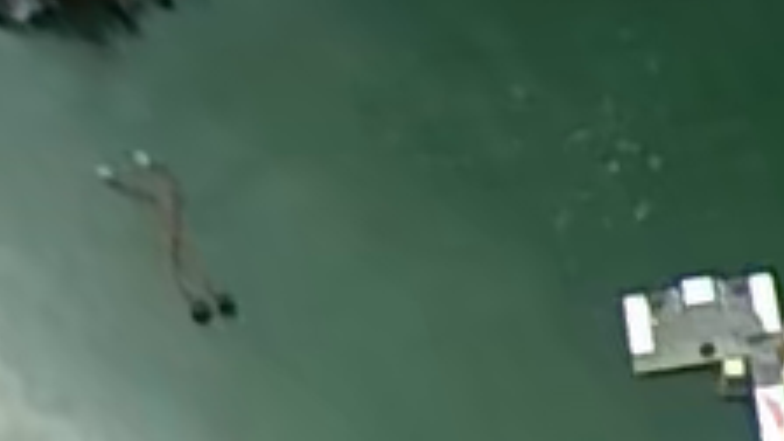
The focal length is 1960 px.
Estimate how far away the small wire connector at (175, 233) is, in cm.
49.0
